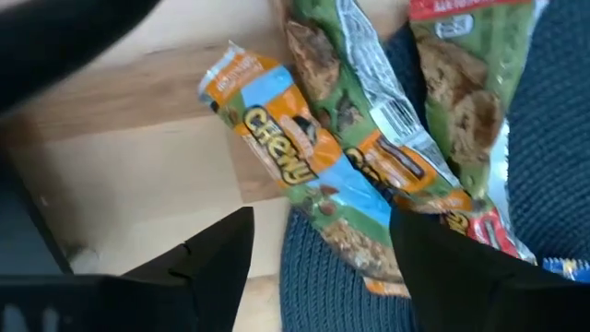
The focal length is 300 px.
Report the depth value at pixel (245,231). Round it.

roughly 9 centimetres

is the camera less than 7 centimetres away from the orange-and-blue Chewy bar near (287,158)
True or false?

false

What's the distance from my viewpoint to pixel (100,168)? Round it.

roughly 14 centimetres

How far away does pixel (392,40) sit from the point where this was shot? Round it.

roughly 12 centimetres

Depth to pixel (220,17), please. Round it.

roughly 12 centimetres

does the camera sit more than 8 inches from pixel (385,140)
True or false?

false

